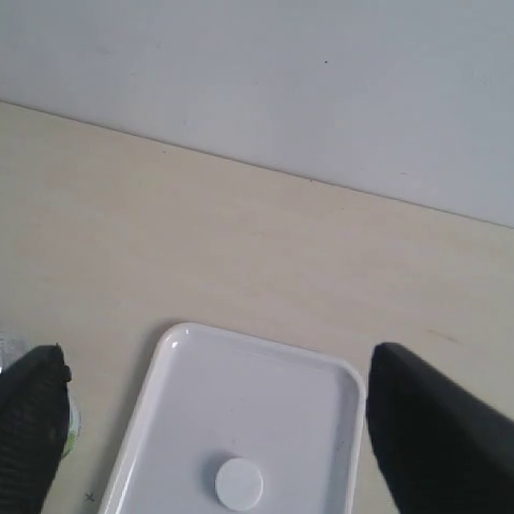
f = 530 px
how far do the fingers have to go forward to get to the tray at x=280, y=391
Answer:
Still 30.5 cm.
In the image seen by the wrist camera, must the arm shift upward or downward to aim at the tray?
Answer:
Go down.
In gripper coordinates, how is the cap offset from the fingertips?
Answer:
You'd move 2.2 cm right, 27.2 cm down and 23.8 cm forward.
